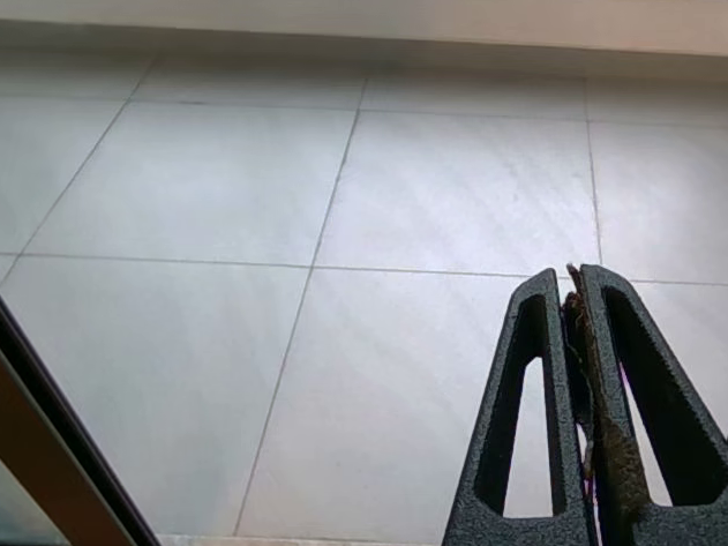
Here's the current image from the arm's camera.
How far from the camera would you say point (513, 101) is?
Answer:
About 191.4 centimetres
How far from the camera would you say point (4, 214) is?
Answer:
About 173.2 centimetres
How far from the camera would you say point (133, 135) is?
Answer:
About 191.0 centimetres
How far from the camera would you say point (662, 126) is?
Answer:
About 179.8 centimetres
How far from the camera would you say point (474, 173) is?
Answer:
About 172.0 centimetres
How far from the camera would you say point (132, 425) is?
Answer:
About 132.6 centimetres
